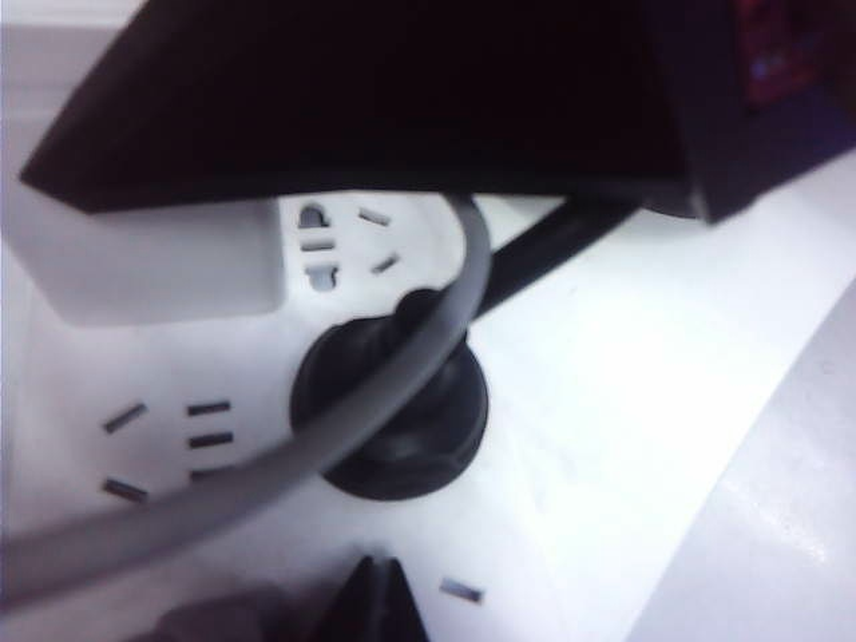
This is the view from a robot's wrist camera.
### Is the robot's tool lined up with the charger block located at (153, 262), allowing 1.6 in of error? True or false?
False

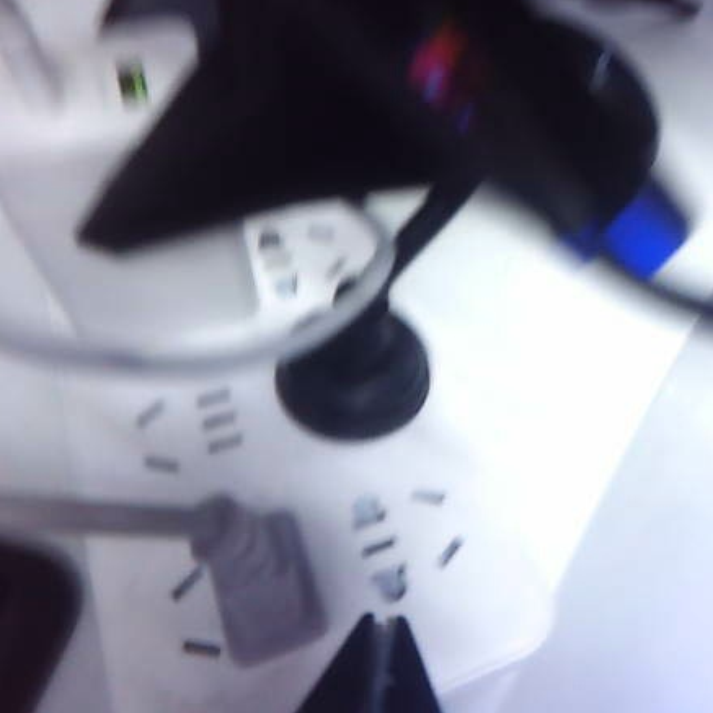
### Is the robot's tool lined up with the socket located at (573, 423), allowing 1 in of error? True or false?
False

